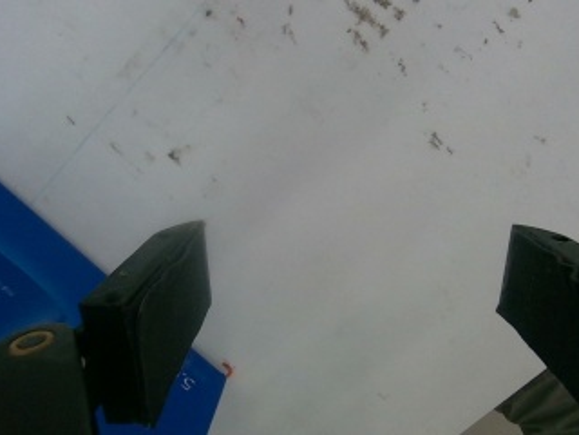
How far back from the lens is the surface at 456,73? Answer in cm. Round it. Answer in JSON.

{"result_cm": 20}

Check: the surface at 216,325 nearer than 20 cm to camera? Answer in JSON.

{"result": false}

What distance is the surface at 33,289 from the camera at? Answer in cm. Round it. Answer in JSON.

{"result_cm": 19}

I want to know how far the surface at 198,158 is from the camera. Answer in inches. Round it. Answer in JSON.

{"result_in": 9}

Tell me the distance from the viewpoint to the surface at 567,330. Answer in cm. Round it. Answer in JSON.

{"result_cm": 7}

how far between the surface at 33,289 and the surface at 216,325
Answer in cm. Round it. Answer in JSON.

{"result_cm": 10}

